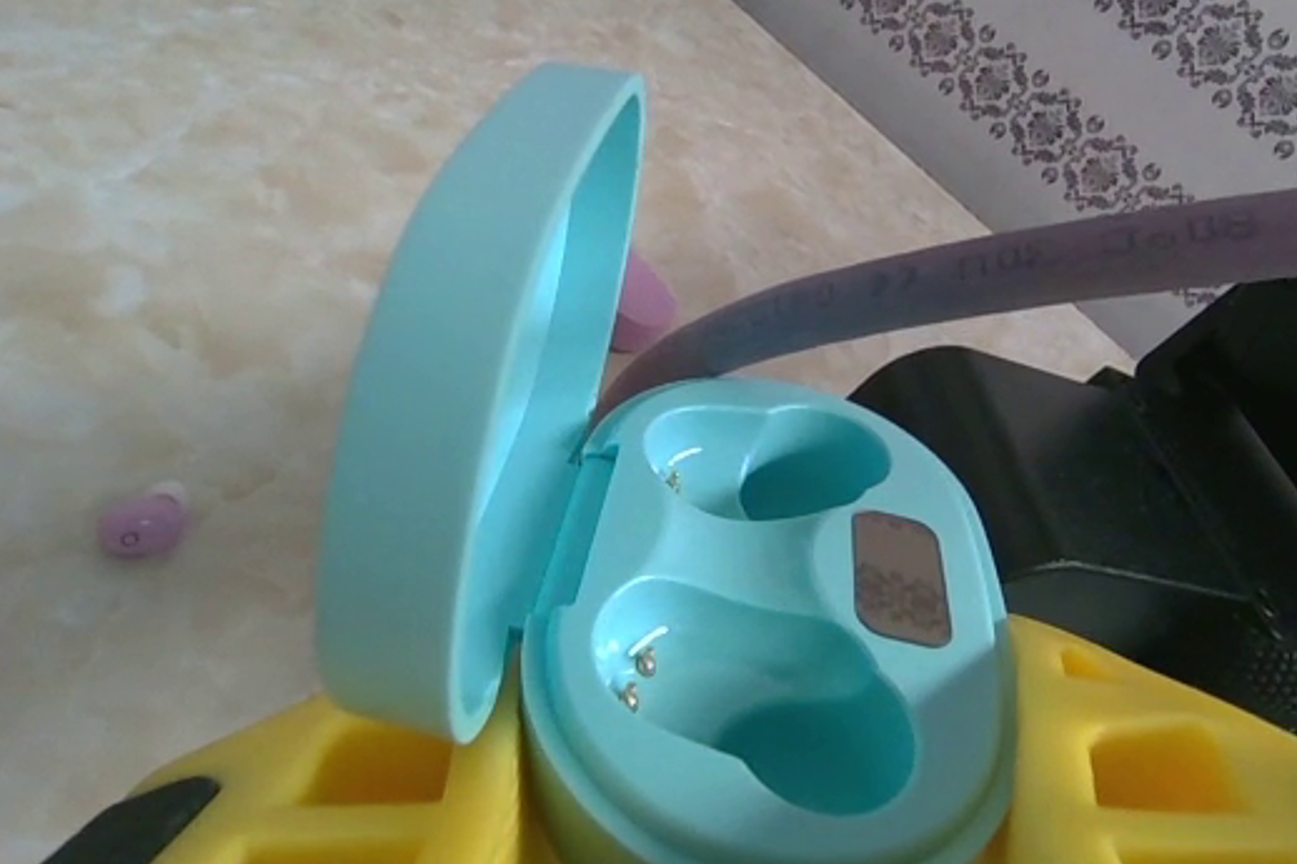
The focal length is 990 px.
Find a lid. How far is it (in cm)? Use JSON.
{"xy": [479, 369], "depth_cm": 5.5}
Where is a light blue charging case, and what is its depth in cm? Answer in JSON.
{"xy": [739, 582], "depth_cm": 7.9}
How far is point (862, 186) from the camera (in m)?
0.73
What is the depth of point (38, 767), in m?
0.24
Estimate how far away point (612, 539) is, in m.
0.08
